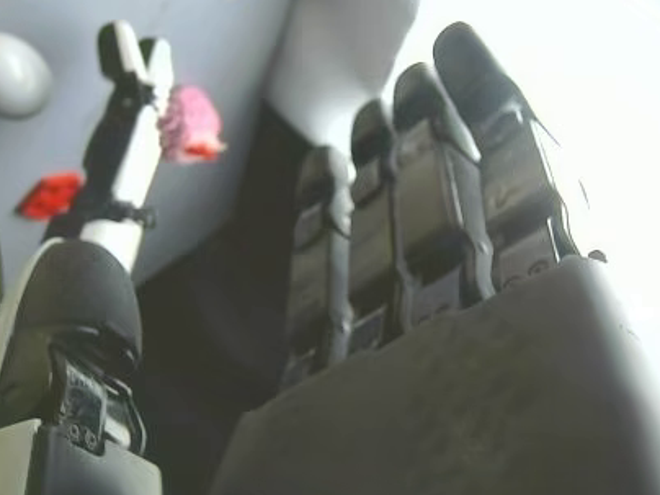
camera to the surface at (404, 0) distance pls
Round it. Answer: Around 0.41 m.
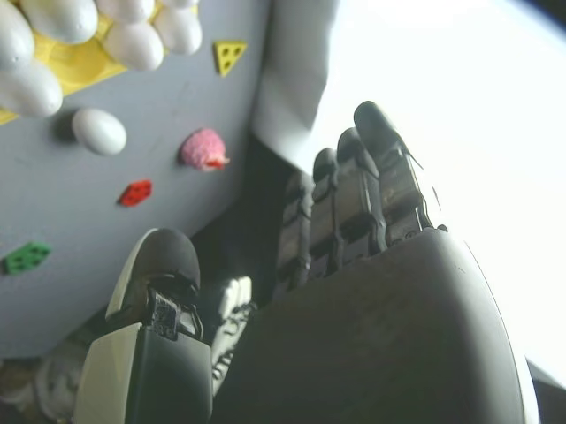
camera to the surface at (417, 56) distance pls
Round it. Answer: Around 0.33 m.
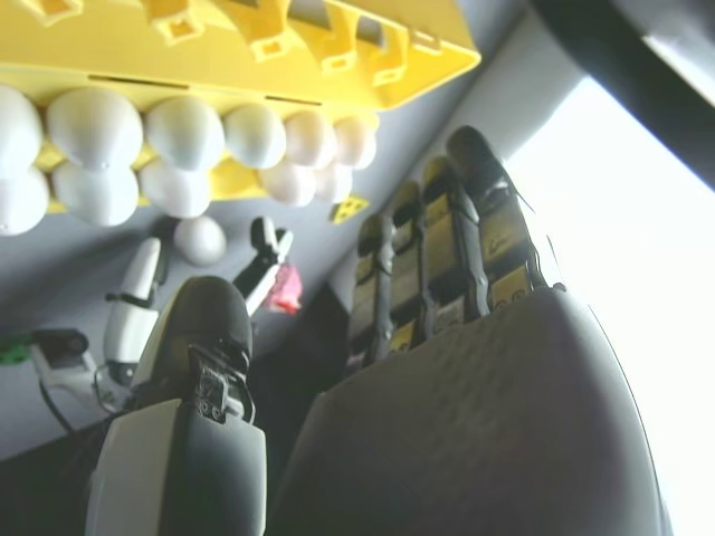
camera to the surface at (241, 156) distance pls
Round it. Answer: Around 0.23 m.
